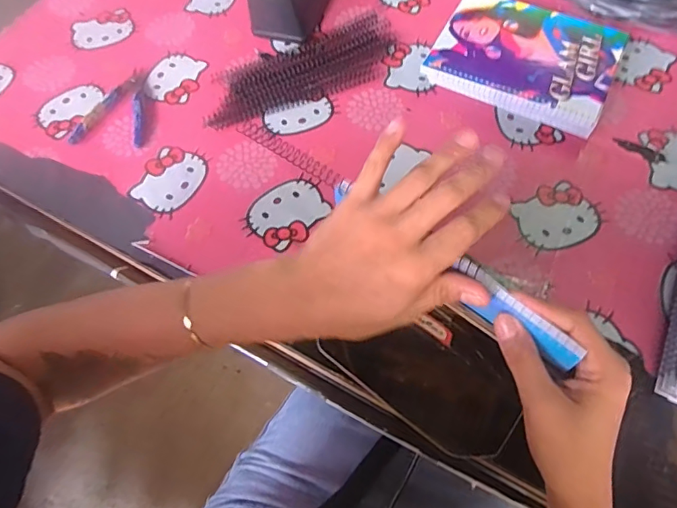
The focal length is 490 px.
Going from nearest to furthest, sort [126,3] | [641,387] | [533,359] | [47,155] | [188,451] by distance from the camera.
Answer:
[533,359]
[641,387]
[47,155]
[126,3]
[188,451]

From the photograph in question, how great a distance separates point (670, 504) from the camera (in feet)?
1.240

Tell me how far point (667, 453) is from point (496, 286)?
0.234m

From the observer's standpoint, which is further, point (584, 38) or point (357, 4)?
point (357, 4)

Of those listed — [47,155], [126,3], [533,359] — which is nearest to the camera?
[533,359]

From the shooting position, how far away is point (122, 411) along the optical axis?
1397 mm

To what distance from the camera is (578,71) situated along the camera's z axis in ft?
1.663

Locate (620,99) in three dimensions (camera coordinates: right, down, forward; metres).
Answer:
(0.334, -0.183, 0.538)

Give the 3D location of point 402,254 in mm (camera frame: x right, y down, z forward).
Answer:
(40, -1, 304)

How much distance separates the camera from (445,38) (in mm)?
551

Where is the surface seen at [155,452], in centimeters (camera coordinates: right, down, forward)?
(-46.0, 50.0, 138.4)

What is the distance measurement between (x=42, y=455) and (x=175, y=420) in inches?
11.74

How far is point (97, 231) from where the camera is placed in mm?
545

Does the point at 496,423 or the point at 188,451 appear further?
the point at 188,451

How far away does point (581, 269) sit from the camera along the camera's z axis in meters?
0.462

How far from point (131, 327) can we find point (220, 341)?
64mm

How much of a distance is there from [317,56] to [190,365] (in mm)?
1028

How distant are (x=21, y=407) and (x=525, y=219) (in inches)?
17.03

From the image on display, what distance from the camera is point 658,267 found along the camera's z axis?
17.83 inches

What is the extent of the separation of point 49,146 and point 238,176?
0.778ft

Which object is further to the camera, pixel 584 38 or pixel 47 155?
pixel 47 155

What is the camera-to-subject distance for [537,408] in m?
0.298

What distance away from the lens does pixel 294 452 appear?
572mm
